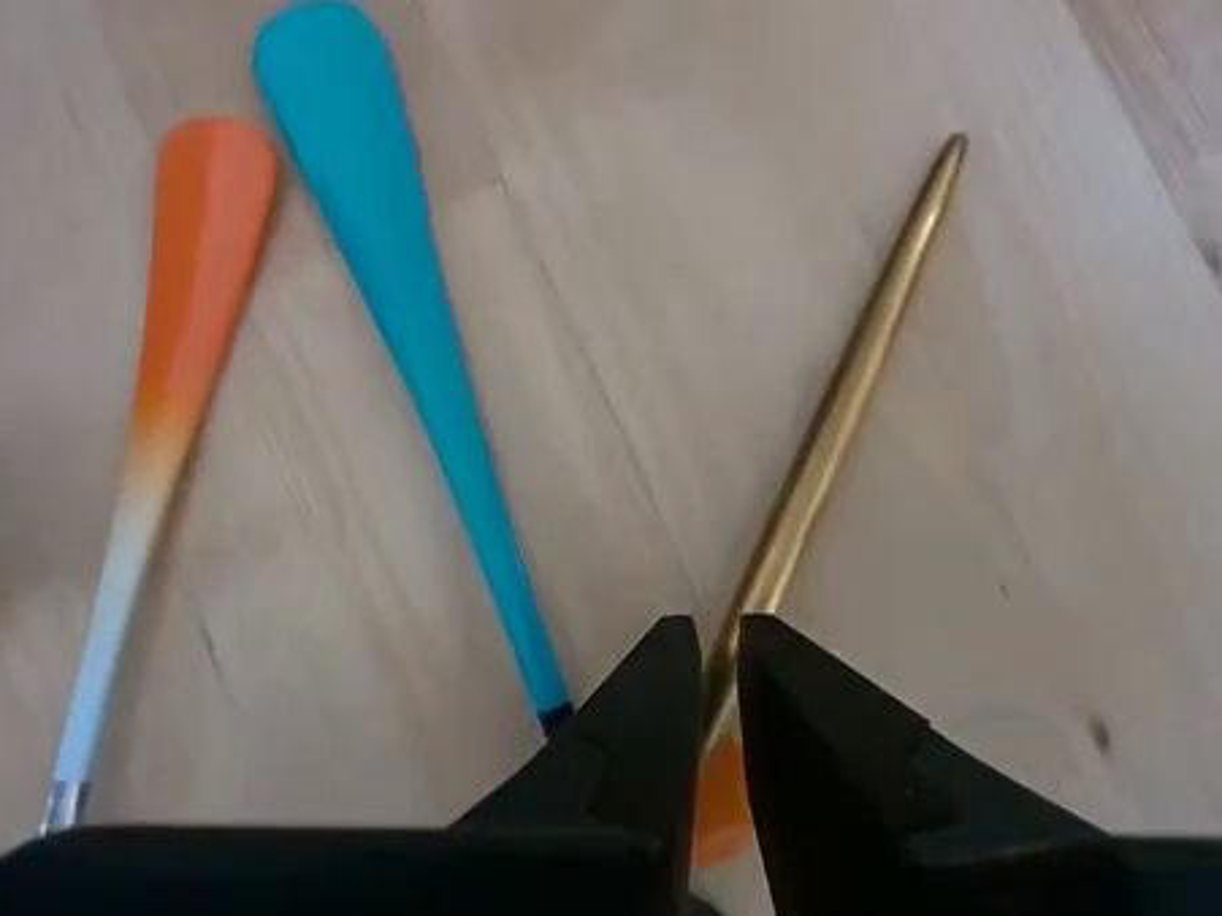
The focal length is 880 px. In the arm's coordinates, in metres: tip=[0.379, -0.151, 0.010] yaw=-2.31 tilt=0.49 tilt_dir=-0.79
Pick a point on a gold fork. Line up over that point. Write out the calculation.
Gold fork: at (838, 407)
Spot straight below the gripper: (698, 646)
Error right in the picture ≈ 0.021 m
Error up in the picture ≈ 0.035 m
Picture right, in the arm's axes = (cos(yaw), sin(yaw)) = (cos(-2.31), sin(-2.31)) = (-0.674, -0.739)
Picture up, in the arm's axes = (-sin(yaw), cos(yaw)) = (0.739, -0.674)
Move = error right * picture right + error up * picture up = 0.021 * (-0.674, -0.739) + 0.035 * (0.739, -0.674) = (0.012, -0.039) m
Target = tip + move = (0.379, -0.151) + (0.012, -0.039) = (0.391, -0.190) m
Distance to move = sqrt(0.012^2 + (-0.039)^2) = 0.041 m
Already lined up (within 0.02 m)? 0.041 >= 0.02, so no
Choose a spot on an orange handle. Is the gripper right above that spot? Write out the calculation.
Orange handle: at (719, 808)
Spot straight below the gripper: (698, 646)
Error right in the picture ≈ 0.003 m
Error up in the picture ≈ -0.022 m
Picture right, in the arm's axes = (cos(yaw), sin(yaw)) = (cos(-2.31), sin(-2.31)) = (-0.674, -0.739)
Picture up, in the arm's axes = (-sin(yaw), cos(yaw)) = (0.739, -0.674)
Move = error right * picture right + error up * picture up = 0.003 * (-0.674, -0.739) + (-0.022) * (0.739, -0.674) = (-0.018, 0.013) m
Target = tip + move = (0.379, -0.151) + (-0.018, 0.013) = (0.361, -0.138) m
Distance to move = sqrt((-0.018)^2 + 0.013^2) = 0.022 m
Lined up (within 0.02 m)? 0.022 >= 0.02, so no
